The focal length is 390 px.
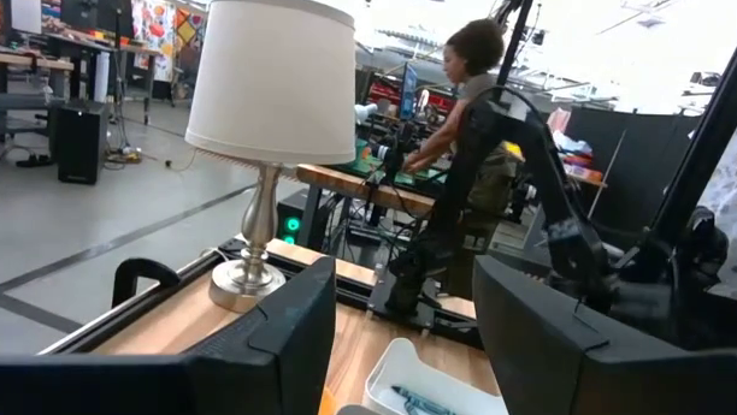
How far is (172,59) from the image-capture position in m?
5.45

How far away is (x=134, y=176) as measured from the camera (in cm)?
359.7

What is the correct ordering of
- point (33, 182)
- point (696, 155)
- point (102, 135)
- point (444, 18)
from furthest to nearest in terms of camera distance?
point (444, 18) > point (102, 135) > point (33, 182) > point (696, 155)

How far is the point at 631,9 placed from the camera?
4.15 m

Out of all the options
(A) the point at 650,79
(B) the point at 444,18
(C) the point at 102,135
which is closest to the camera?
(C) the point at 102,135

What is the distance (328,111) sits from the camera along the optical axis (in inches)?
21.06

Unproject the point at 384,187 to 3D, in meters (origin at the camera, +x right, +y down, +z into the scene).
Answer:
(0.075, -0.094, 1.799)

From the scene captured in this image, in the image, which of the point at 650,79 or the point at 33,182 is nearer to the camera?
the point at 33,182

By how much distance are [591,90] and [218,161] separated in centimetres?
448.3

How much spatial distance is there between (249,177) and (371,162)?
9.268 feet

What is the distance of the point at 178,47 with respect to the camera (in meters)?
5.38

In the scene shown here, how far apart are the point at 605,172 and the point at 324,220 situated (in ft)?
9.37

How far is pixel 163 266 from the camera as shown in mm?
628

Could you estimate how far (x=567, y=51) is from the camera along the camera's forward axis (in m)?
4.55

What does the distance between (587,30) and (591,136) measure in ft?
4.64

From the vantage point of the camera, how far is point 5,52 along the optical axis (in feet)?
9.51

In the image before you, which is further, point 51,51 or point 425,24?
point 425,24

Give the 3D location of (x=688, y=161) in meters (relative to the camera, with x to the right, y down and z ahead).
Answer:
(0.484, -0.069, 0.580)

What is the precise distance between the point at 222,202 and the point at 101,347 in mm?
3202

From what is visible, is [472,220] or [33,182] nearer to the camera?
[472,220]

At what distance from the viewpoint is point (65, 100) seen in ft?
10.57

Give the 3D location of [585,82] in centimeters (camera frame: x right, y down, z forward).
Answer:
(253.7, -146.3, 450.0)

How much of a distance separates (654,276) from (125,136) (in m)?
5.18
